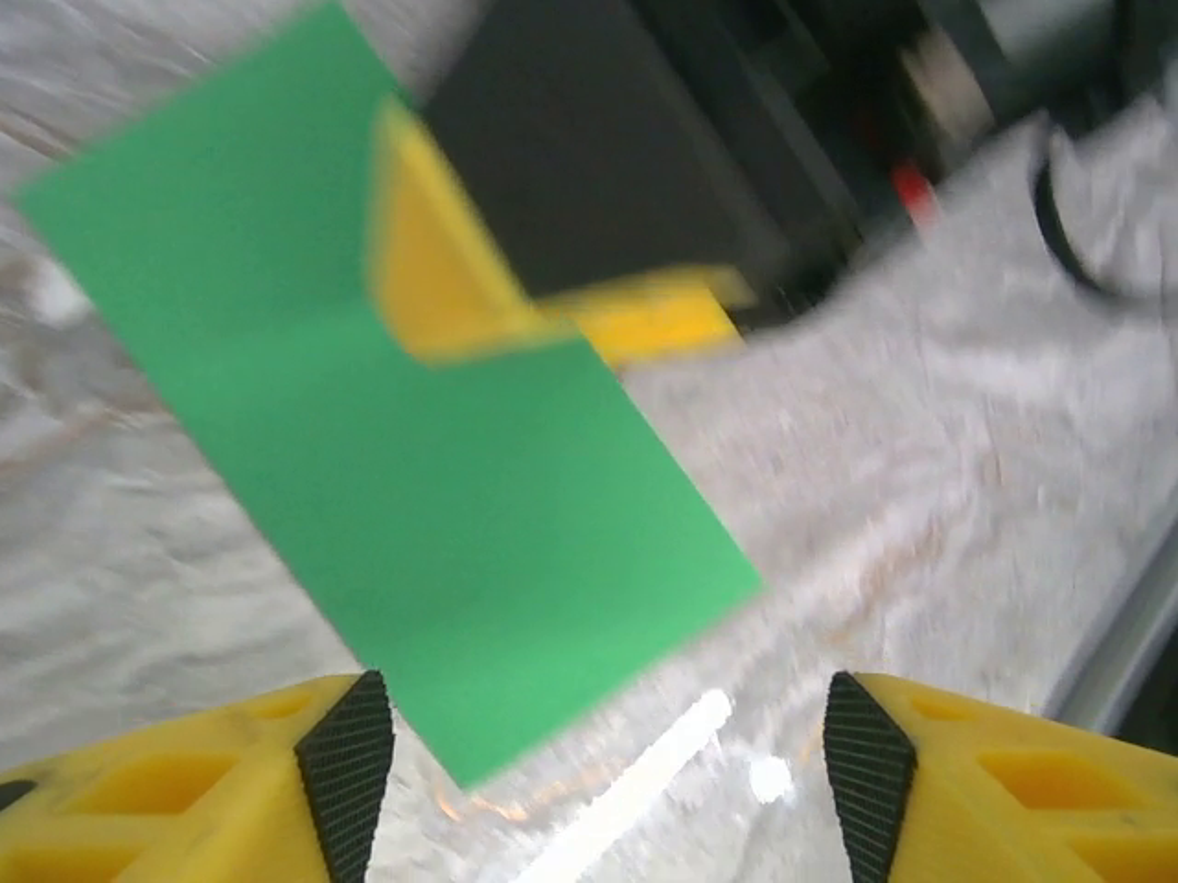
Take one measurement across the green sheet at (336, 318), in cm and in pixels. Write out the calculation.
Actual span ≈ 18.8 cm
Opposite edges: (176, 102), (611, 689)
Apparent span = √((611 − 176)² + (689 − 102)²) = 731 px
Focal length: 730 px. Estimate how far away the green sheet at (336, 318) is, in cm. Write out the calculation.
Depth = focal length × actual span ÷ apparent span = 730 × 18.8 ÷ 731 = 18.8 cm
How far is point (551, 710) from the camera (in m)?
0.188
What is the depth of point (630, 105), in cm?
9.7
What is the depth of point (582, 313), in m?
0.109
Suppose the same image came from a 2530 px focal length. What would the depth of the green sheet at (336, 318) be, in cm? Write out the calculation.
Depth = focal length × actual span ÷ apparent span = 2530 × 18.8 ÷ 731 = 65.1 cm
